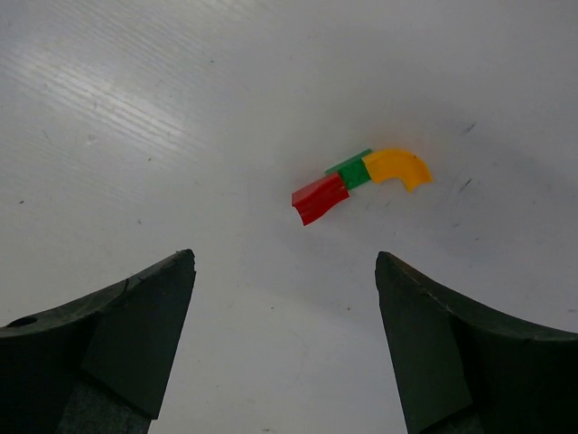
Is the red lego at pixel (321, 194) to the right of the tool center point of the end effector?
[1] Yes
[2] No
1

In the camera image, which side of the green slope brick at pixel (352, 171) is the hand on: right or left?
[1] right
[2] left
2

